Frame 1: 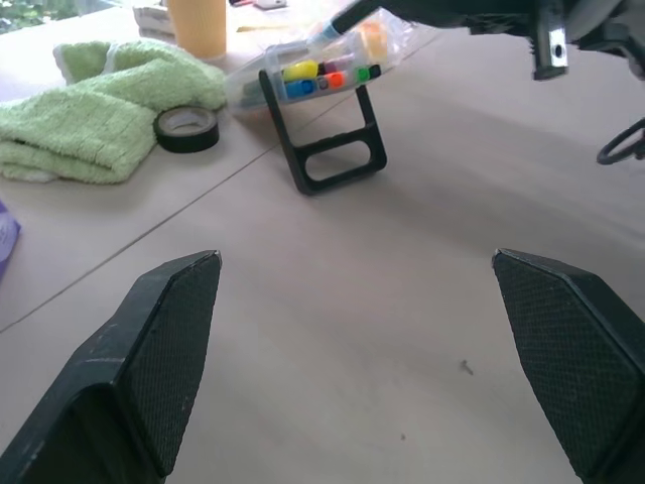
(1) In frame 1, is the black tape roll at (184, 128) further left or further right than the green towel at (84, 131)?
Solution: right
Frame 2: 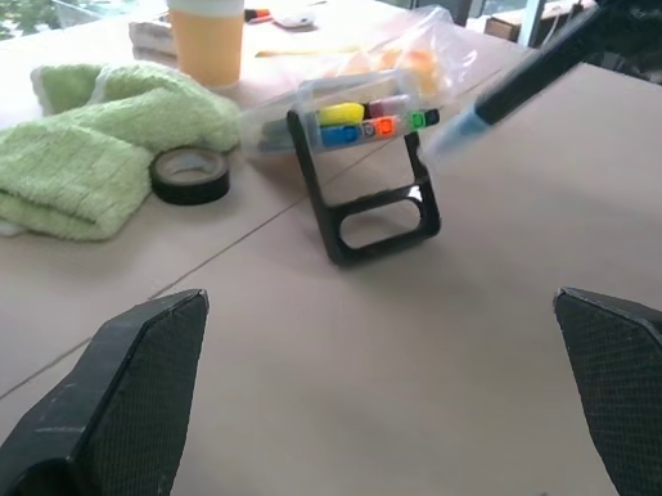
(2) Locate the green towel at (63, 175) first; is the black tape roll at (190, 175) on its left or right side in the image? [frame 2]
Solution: right
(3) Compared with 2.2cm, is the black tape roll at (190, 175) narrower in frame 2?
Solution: no
